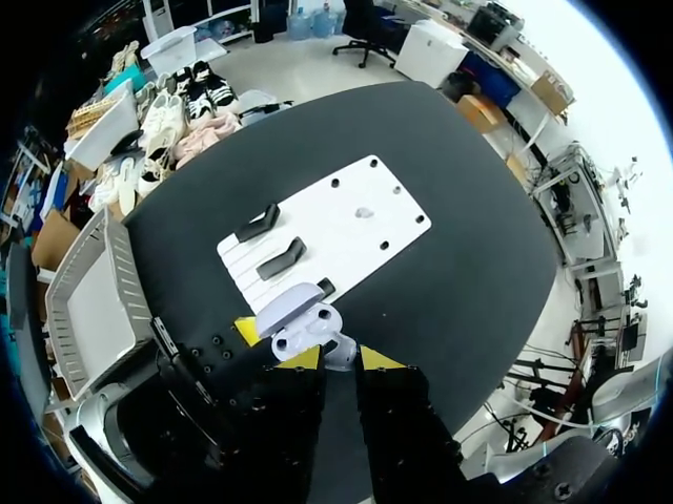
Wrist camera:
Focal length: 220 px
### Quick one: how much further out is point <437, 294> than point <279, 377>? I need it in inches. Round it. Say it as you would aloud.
ten inches

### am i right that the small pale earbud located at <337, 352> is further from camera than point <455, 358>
no

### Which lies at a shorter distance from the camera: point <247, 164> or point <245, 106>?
point <247, 164>

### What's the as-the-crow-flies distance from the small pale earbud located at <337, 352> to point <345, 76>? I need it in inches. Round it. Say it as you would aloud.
eighty-five inches

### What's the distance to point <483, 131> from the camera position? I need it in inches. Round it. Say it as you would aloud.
sixty inches

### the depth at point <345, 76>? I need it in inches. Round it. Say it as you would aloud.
fifty-seven inches

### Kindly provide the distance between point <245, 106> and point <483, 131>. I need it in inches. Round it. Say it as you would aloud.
eighty-two inches

